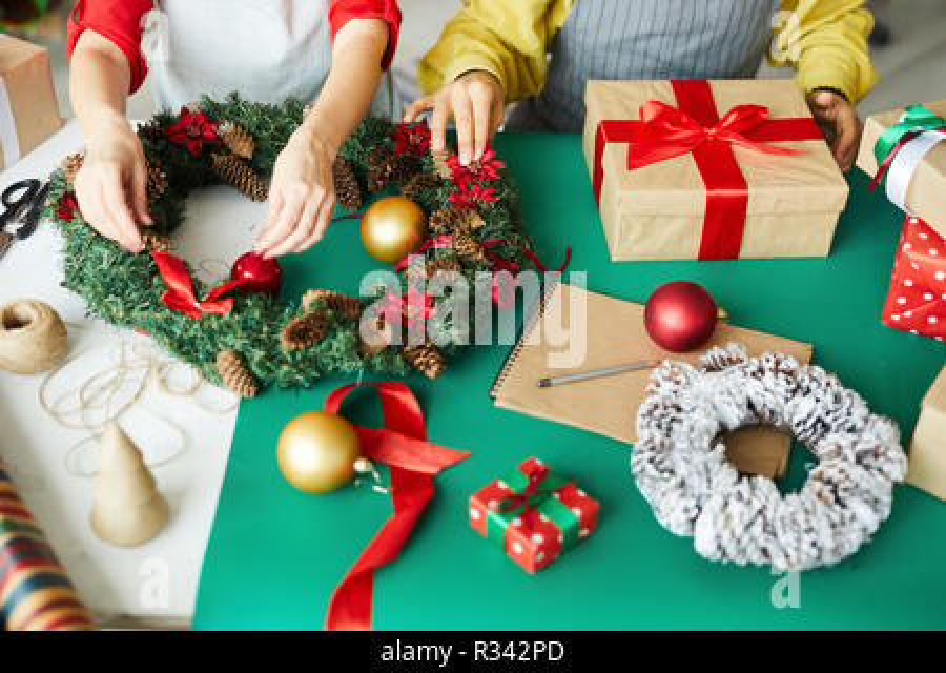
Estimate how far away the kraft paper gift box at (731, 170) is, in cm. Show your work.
Opposite edges: (588, 175), (844, 175)
True span ≈ 34.5 cm
Span in the image = 844 − 588 = 256 px
Focal length ≈ 840 px
Depth = focal length × true span / span in the image = 840 × 34.5 / 256 = 113.2 cm
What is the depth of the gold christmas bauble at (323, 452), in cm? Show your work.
Opposite edges: (276, 452), (360, 452)
True span ≈ 8.6 cm
Span in the image = 360 − 276 = 84 px
Depth = focal length × true span / span in the image = 840 × 8.6 / 84 = 86.0 cm
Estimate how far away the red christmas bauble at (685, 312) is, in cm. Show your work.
Opposite edges: (643, 317), (718, 317)
True span ≈ 8.7 cm
Span in the image = 718 − 643 = 75 px
Depth = focal length × true span / span in the image = 840 × 8.7 / 75 = 97.4 cm
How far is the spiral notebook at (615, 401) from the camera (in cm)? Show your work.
Opposite edges: (499, 370), (790, 443)
True span ≈ 36.1 cm
Span in the image = √((790 − 499)² + (443 − 370)²) = 300 px
Depth = focal length × true span / span in the image = 840 × 36.1 / 300 = 101.1 cm
